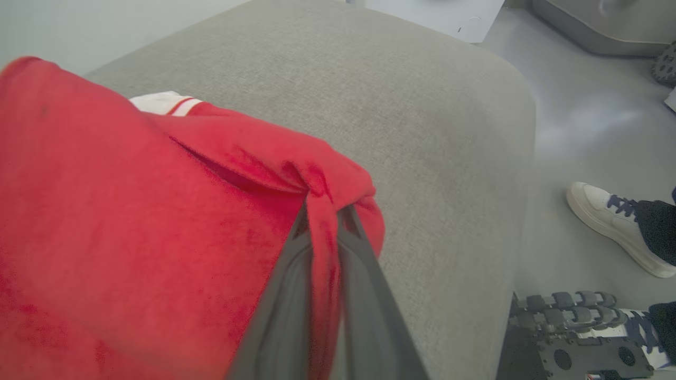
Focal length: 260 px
Measured in 3D, the distance from the point at (309, 68) to the point at (520, 178) is 26.4 cm.
The depth of the point at (220, 92) is 26.8 cm.
The distance from the camera to the point at (309, 68) is 31.4 cm.
From the lens, the point at (298, 97) is about 27.5 cm away.
Comparing how far the point at (285, 115) and the point at (185, 38) are from the camera, the farther is the point at (185, 38).
Looking at the point at (503, 82) and the point at (520, 178), the camera sits closer to the point at (520, 178).
The distance from the point at (298, 97) to the point at (220, 92) is 8.1 cm.
